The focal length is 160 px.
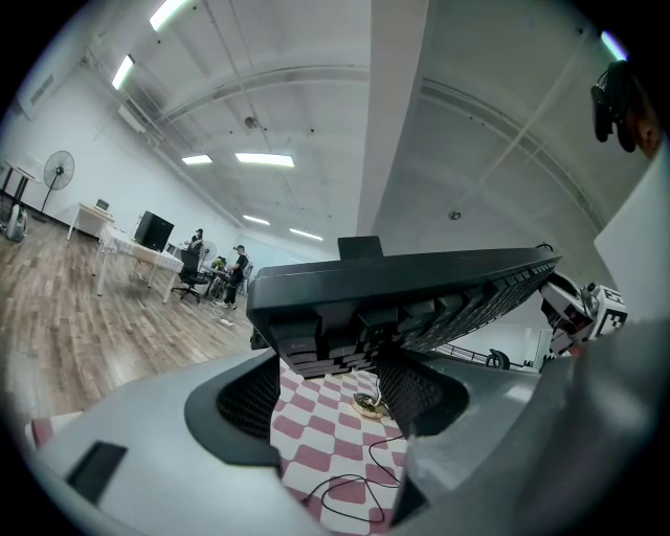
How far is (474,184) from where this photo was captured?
5.083 feet

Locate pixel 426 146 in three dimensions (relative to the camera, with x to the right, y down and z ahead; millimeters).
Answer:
(1050, -1431, 1410)

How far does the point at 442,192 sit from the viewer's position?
1888mm

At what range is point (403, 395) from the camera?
6.7cm

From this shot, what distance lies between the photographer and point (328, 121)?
6.782 feet

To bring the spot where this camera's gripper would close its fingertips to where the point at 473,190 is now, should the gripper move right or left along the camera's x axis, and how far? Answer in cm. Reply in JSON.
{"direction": "right", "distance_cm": 186.9}

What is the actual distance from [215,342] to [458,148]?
3.949 m

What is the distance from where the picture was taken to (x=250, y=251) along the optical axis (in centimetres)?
602.3

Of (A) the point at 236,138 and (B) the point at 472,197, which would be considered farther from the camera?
(A) the point at 236,138

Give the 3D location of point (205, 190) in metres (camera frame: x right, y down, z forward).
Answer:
(-4.718, -2.904, 4.467)

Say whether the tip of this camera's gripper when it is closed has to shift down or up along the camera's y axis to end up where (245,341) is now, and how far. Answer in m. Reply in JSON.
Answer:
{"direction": "down", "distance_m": 1.163}

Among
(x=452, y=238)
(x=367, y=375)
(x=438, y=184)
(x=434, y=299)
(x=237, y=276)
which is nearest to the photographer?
(x=434, y=299)

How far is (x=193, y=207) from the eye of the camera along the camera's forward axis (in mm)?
4067

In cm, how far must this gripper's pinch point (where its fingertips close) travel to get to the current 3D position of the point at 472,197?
273.8

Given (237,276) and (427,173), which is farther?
(237,276)

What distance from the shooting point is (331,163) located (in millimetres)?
2925

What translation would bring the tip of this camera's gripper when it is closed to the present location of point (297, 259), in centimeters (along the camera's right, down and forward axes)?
(-144.1, -45.5, 582.0)

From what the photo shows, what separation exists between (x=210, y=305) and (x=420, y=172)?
467.5 centimetres

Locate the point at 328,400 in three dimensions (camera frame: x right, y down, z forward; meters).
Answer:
(-0.029, 0.523, 0.529)

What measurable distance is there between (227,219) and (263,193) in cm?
253.5

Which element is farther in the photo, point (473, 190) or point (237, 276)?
point (237, 276)

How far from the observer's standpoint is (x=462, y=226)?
2284 mm

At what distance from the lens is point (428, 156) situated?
1.516 m

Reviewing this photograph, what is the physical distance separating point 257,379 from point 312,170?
3907 millimetres

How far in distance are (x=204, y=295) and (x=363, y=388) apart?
165.91 inches

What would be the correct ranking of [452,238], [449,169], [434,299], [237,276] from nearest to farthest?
[434,299] < [449,169] < [452,238] < [237,276]

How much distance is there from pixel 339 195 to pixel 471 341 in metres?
7.129
